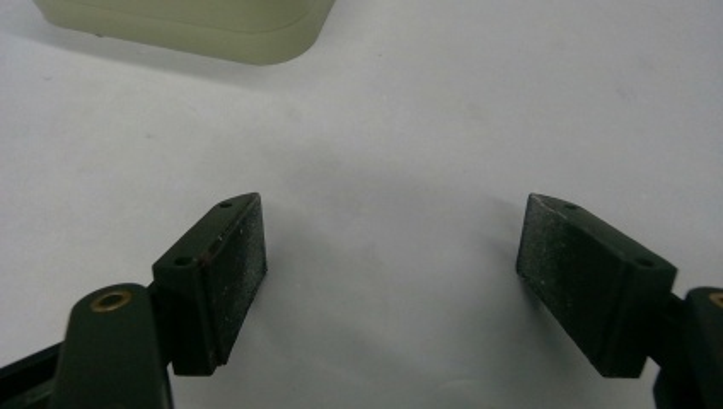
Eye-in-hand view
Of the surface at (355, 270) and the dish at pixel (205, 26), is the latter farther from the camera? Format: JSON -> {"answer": true}
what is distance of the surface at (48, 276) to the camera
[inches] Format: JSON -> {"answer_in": 4.1}
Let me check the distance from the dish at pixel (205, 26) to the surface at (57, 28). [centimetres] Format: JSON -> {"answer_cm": 7.3}
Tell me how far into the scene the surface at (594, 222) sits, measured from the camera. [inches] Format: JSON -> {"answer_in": 2.9}
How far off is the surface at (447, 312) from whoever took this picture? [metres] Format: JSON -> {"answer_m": 0.098}
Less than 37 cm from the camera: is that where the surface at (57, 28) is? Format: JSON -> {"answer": true}
